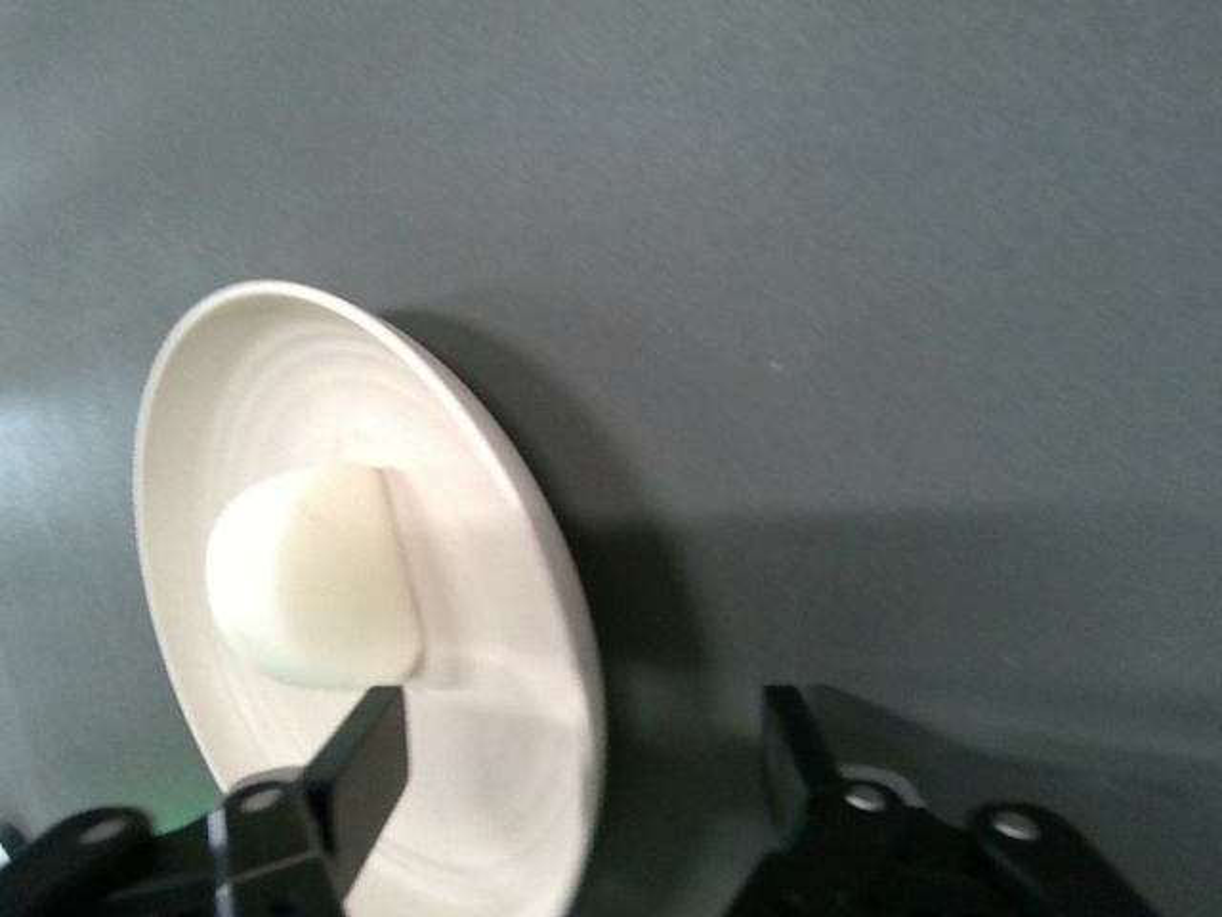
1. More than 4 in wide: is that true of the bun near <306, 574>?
Nope
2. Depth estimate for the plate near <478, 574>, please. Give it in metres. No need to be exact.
Approximately 0.19 m
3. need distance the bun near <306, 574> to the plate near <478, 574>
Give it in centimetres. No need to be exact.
Approximately 4 cm
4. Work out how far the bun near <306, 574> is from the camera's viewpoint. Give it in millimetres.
Approximately 187 mm
